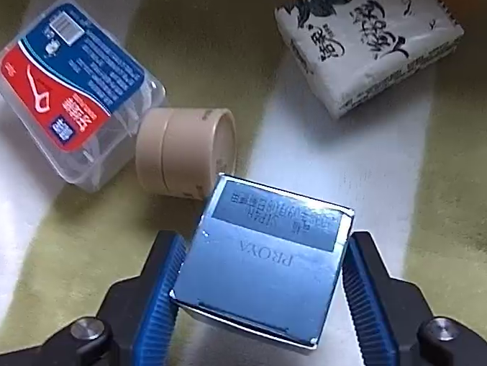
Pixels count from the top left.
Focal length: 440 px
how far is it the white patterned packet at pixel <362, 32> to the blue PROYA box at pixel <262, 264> Measured point to point, the white patterned packet at pixel <362, 32> and the blue PROYA box at pixel <262, 264> are 97 mm apart.
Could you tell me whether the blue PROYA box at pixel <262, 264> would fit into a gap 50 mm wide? Yes
